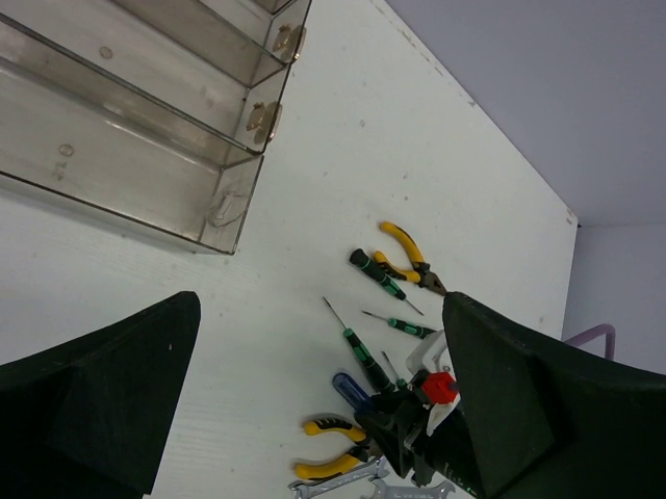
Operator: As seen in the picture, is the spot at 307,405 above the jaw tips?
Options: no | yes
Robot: no
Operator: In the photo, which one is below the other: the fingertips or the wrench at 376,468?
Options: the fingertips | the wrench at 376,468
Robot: the wrench at 376,468
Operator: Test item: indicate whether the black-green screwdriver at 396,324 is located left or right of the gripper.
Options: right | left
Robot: right
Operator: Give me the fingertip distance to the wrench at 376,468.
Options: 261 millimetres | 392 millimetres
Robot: 392 millimetres
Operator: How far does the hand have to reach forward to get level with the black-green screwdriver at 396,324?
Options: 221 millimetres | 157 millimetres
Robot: 157 millimetres
